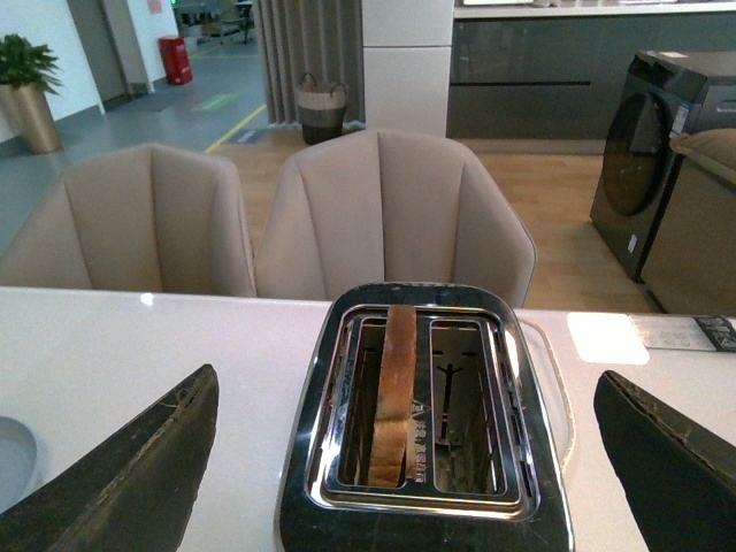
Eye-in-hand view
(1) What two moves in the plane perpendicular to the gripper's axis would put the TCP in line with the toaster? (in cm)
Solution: right: 1.9 / down: 13.9
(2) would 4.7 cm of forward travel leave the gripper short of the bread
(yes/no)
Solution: yes
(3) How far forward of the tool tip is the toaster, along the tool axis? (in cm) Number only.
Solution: 6.3
